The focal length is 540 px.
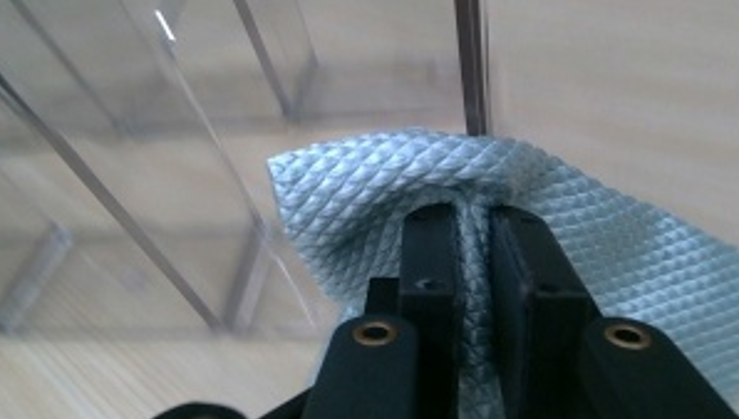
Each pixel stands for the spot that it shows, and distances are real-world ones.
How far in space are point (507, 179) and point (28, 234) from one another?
7.80 inches

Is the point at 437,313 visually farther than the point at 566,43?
No

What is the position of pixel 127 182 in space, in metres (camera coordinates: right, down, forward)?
(-0.098, -0.011, 0.229)

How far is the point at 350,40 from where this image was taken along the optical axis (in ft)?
0.90

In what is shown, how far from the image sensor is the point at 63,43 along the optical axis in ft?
1.10

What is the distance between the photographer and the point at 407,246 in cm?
8.5

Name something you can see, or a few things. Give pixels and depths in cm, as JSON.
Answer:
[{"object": "pale blue textured cloth", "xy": [636, 256], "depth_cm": 10.8}]

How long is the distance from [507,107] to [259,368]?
134mm

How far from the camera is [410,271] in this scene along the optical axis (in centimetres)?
7.7

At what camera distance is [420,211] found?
96mm

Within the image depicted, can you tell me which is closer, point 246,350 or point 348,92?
point 246,350

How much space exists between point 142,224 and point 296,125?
72 mm

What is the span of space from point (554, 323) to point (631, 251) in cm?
5.0

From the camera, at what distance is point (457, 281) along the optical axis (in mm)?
75

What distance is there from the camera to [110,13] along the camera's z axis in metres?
0.35

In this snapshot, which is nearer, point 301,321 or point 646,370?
point 646,370

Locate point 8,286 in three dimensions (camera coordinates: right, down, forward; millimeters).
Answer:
(-127, 27, 201)

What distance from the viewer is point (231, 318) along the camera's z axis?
0.558 feet
